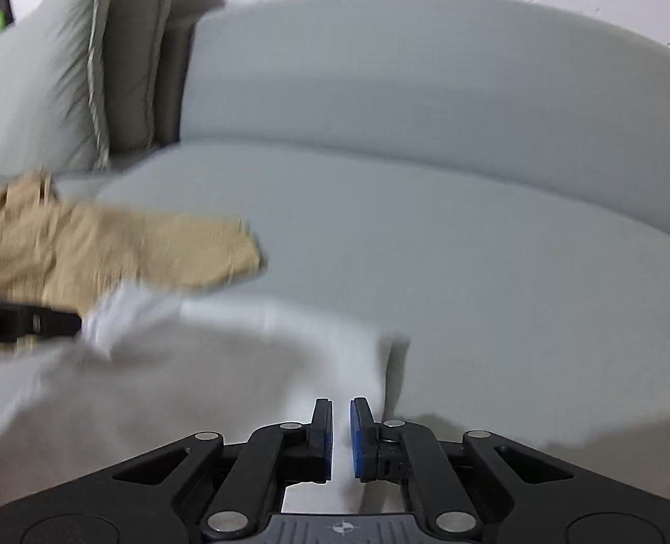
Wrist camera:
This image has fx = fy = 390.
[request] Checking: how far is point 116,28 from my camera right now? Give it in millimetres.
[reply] about 554 mm
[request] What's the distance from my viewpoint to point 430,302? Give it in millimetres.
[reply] about 275 mm
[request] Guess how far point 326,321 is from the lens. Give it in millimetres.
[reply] about 258 mm
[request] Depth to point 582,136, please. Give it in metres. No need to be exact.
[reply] about 0.40 m
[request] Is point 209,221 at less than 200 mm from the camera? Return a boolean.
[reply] false
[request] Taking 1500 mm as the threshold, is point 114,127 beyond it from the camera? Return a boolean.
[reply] false
